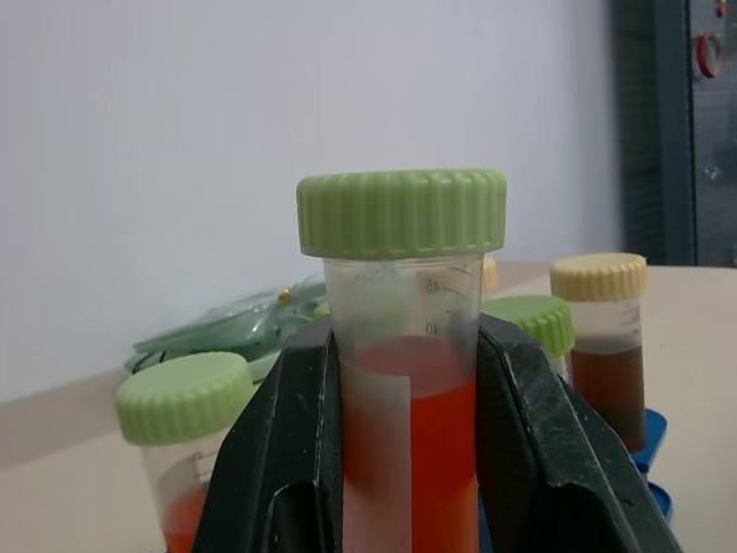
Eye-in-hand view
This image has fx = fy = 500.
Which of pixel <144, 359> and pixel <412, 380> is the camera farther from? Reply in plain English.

Pixel <144, 359>, it's more distant.

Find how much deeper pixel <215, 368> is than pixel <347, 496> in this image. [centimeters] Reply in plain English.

Something like 5.8 centimetres.

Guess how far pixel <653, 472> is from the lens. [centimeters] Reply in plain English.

It's roughly 24.6 centimetres from the lens.

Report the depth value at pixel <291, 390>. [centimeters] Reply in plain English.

It's 7.0 centimetres away.

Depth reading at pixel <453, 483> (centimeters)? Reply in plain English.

Looks like 8.0 centimetres.

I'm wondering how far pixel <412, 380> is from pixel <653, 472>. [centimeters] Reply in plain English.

They're about 23.2 centimetres apart.

